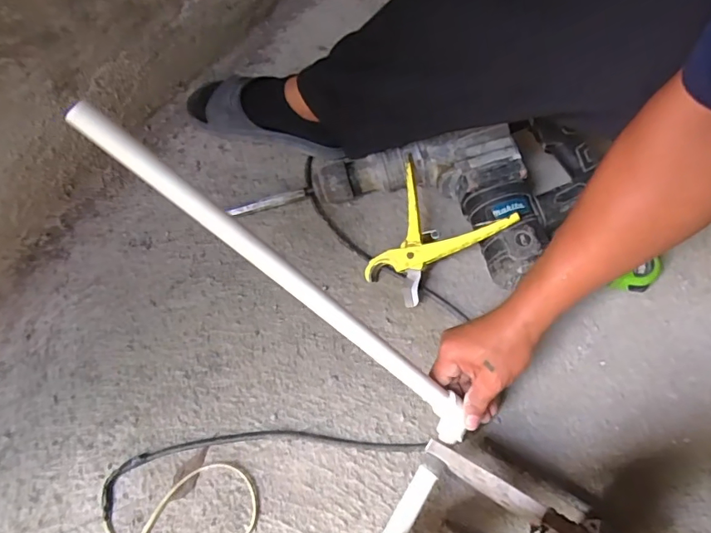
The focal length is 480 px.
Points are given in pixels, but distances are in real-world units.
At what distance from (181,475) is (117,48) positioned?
1.966 feet

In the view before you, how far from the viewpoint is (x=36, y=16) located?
592 mm

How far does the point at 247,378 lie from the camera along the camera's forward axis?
24.59 inches

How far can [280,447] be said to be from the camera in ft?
1.925

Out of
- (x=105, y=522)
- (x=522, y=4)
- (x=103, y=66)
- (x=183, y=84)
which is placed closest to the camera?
(x=522, y=4)

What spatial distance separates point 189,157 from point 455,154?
1.388 ft

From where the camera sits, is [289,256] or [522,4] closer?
[522,4]

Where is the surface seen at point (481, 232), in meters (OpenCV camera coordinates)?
(0.154, -0.041, 0.594)

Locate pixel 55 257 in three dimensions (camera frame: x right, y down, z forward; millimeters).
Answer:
(-445, -13, 718)

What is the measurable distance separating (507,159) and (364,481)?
1.414 ft

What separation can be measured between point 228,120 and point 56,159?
0.254 meters

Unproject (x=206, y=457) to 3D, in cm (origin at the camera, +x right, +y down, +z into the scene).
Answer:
(-18.0, 23.1, 58.5)

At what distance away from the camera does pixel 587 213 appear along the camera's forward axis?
1.352 feet

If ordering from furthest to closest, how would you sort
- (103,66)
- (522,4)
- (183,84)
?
1. (183,84)
2. (103,66)
3. (522,4)

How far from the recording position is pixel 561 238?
44.2 cm

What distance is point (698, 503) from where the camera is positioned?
22.06 inches

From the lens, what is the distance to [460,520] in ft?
1.786

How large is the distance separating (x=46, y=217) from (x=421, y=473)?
65.6 centimetres

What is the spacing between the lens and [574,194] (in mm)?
613

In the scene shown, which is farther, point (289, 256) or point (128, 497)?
point (289, 256)

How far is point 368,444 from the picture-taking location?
583mm

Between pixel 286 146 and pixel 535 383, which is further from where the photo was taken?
pixel 286 146

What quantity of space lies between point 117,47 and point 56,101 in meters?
0.117
